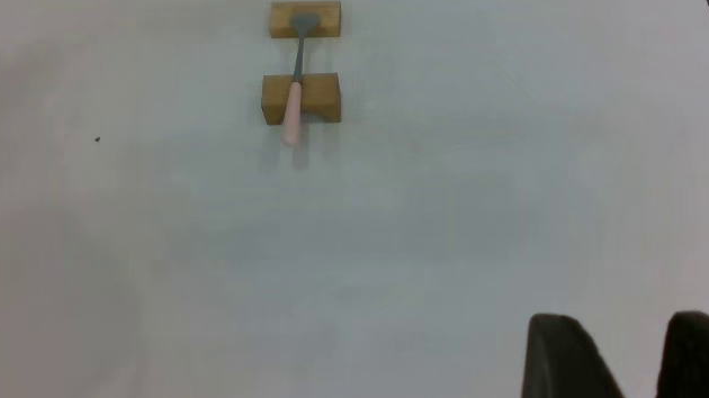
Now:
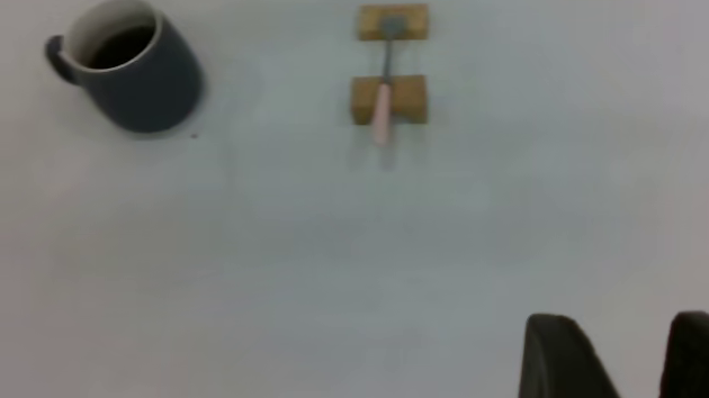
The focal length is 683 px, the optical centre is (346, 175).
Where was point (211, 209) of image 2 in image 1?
[111, 215]
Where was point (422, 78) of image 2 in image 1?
[336, 76]
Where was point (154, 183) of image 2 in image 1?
[48, 188]
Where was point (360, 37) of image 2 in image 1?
[271, 35]
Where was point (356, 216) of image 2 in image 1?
[267, 219]
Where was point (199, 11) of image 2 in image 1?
[99, 5]
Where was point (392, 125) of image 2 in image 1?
[304, 124]
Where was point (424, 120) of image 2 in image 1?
[338, 119]
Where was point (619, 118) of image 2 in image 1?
[529, 117]
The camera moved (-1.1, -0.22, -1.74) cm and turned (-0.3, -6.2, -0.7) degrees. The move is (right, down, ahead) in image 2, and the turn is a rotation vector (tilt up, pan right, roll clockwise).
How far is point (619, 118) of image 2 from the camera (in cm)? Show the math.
Match in image 1: (529, 117)
Lens distortion: small
With the camera's turn undone = (529, 117) rotated by (0.3, 6.2, 0.7) degrees = (612, 114)
Shift in x = 612 - 619 = -7 px, too small to triangulate
Estimated depth ≈ 52.1 cm
